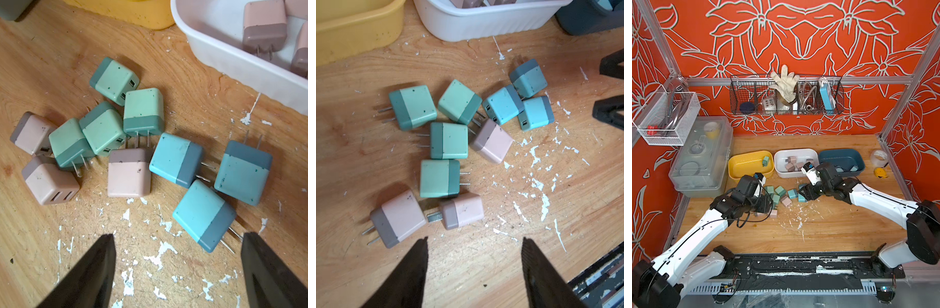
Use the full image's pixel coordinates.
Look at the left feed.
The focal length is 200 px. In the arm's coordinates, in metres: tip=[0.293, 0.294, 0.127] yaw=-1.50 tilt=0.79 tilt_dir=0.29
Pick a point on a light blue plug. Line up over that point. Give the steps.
Light blue plug: at (202, 214)
Going straight down, the gripper lands at: (200, 223)
Offset right in the picture ≈ 0.002 m
Offset up in the picture ≈ 0.007 m
Picture right, in the arm's axes = (cos(yaw), sin(yaw)) = (cos(-1.50), sin(-1.50)) = (0.071, -0.997)
Picture up, in the arm's axes = (-sin(yaw), cos(yaw)) = (0.997, 0.071)
Move = offset right × picture right + offset up × picture up = 0.002 × (0.071, -0.997) + 0.007 × (0.997, 0.071) = (0.007, -0.001) m
New position = tip + move = (0.293, 0.294) + (0.007, -0.001) = (0.300, 0.293) m
Distance to move = √(0.007² + (-0.001)²) = 0.007 m
Lined up to begin with (within 0.02 m)? 0.007 < 0.02, so yes
